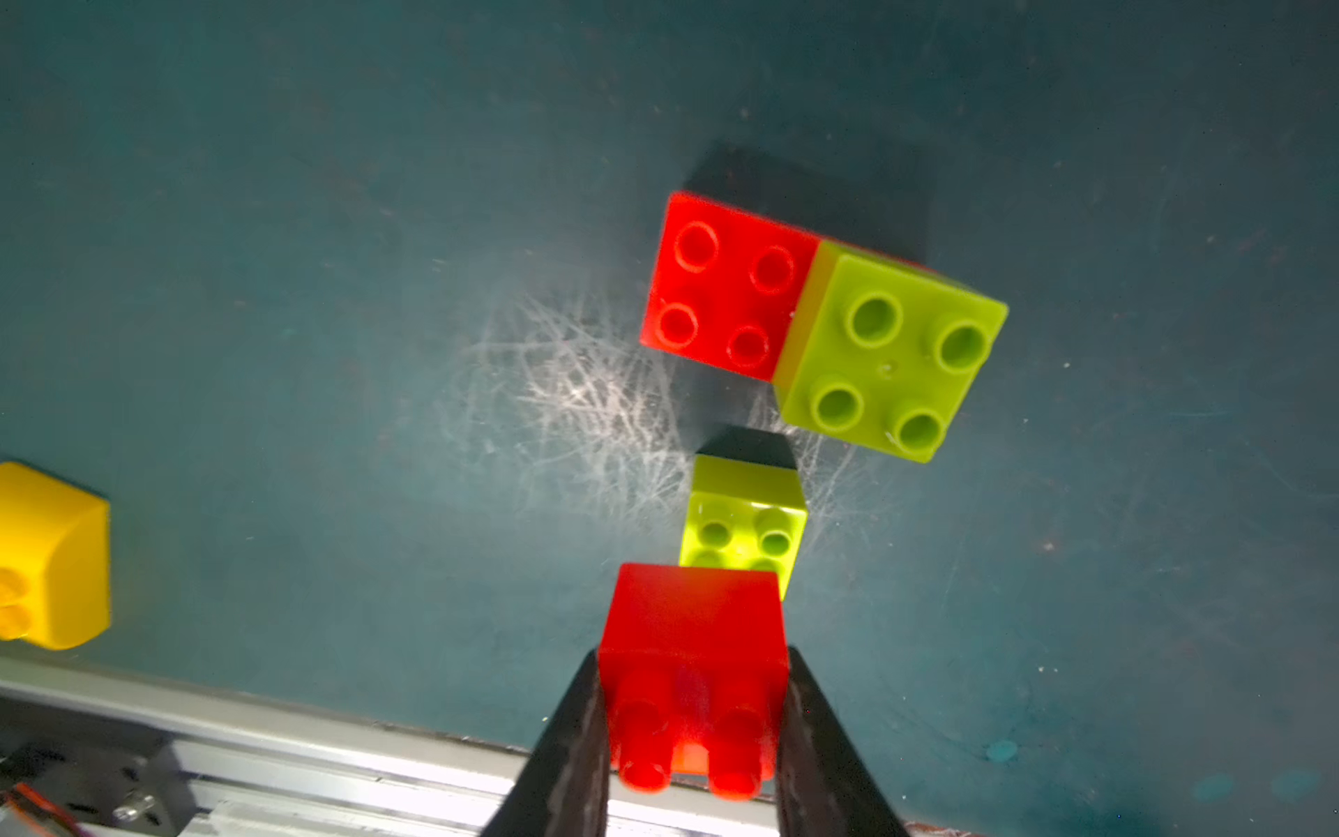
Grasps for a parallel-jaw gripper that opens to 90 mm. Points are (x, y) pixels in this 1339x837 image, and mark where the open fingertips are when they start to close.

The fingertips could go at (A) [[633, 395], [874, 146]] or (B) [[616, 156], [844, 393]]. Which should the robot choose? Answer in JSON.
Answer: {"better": "A", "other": "finger_hits_object"}

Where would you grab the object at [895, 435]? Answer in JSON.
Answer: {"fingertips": [[748, 411], [833, 175]]}

